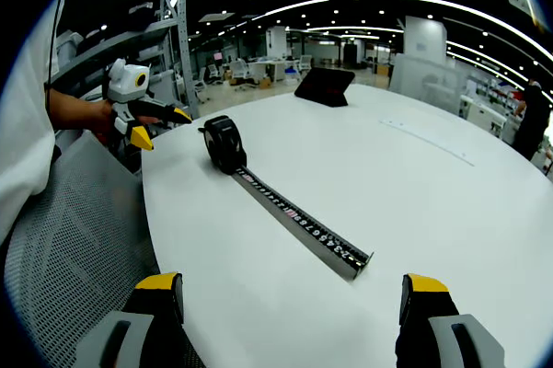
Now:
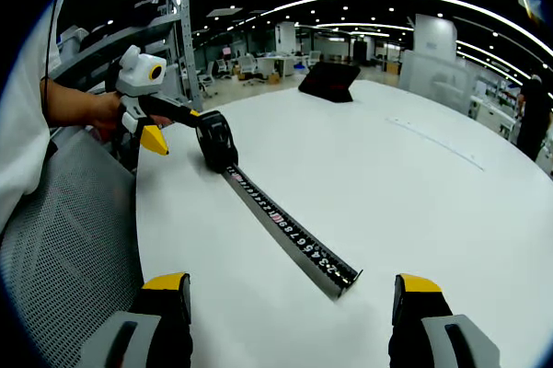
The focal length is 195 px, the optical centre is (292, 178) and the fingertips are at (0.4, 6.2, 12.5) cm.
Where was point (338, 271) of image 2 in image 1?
[352, 255]
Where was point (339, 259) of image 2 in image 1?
[352, 246]
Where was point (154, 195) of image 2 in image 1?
[164, 197]
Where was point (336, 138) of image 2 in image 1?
[335, 140]
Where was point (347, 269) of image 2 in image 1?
[359, 254]
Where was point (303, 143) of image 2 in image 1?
[305, 145]
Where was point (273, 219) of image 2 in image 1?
[288, 214]
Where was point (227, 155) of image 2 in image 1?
[236, 158]
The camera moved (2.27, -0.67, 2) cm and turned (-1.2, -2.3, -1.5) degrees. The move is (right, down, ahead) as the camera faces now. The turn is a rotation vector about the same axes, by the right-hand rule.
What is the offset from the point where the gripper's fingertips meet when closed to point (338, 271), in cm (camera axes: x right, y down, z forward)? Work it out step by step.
Match in image 1: (352, 255)
Lens distortion: small
Corrected for the turn = (352, 255) rotated by (1.2, 2.3, 1.5) degrees = (358, 253)
Shift in x = 358 - 338 = 20 px
Pixels from centre = 358 - 292 = 66 px
Depth = (focal length * move right - pixels from centre * move ahead) / shift = (195 * 2.27 - 66 * 2) / 20 = (442.65 - 132) / 20 = 310.65 / 20 = 15.5 cm
Right of the camera ≈ 4.1 cm
Down from the camera ≈ 8.1 cm
Offset = (right, down, depth) - fingertips = (4.1, 8.1, 15.5) - (0.4, 6.2, 12.5) = (3.7, 1.9, 3.0) cm
Is that point where the fingertips would close? no
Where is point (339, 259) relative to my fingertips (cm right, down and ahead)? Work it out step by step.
Match in image 1: (352, 246)
Lens distortion: small
Corrected for the turn = (352, 246) rotated by (1.2, 2.3, 1.5) degrees = (358, 244)
Shift in x = 358 - 339 = 19 px
Pixels from centre = 358 - 292 = 66 px
Depth = (focal length * move right - pixels from centre * move ahead) / shift = (195 * 2.27 - 66 * 2) / 19 = (442.65 - 132) / 19 = 310.65 / 19 = 16.3 cm
Right of the camera ≈ 4.3 cm
Down from the camera ≈ 7.5 cm
Offset = (right, down, depth) - fingertips = (4.3, 7.5, 16.3) - (0.4, 6.2, 12.5) = (3.9, 1.3, 3.8) cm
Is that point where the fingertips would close? no
